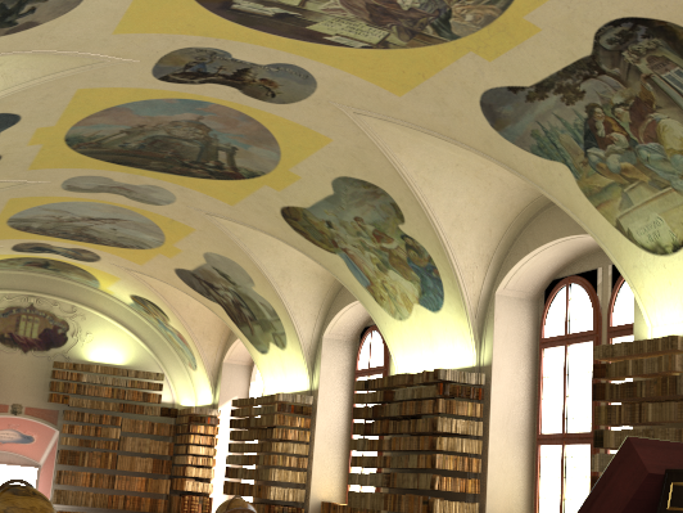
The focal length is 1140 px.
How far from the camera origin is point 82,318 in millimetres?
34889

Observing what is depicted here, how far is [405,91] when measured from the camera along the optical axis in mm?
16166

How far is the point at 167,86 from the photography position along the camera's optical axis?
684 inches

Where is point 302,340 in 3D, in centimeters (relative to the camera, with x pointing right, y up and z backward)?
(-94, -198, -2713)

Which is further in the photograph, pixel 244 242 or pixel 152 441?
pixel 152 441

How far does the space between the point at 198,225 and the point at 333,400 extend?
17.4 feet

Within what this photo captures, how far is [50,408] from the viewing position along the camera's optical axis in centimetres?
3410

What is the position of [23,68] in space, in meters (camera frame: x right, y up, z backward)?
(-4.48, 2.64, -15.74)

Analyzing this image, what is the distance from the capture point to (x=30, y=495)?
10557 millimetres

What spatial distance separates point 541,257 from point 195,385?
18596 millimetres

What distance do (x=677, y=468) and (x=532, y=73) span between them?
9083 mm

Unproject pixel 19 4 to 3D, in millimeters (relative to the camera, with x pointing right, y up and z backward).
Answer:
(-3631, 2841, -12588)

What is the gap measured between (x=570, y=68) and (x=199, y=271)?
1630 centimetres

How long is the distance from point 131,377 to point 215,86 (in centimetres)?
1881

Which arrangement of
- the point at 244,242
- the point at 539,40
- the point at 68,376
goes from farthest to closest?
the point at 68,376, the point at 244,242, the point at 539,40

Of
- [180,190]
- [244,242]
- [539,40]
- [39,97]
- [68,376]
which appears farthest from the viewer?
[68,376]

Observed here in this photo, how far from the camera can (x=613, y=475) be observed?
622 centimetres

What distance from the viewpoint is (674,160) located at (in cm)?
1420

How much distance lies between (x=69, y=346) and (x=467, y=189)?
1926cm

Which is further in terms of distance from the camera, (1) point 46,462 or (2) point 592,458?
(1) point 46,462

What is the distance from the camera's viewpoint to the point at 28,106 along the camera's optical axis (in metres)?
17.3

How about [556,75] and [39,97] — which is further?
[39,97]

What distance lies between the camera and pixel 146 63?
1624 centimetres
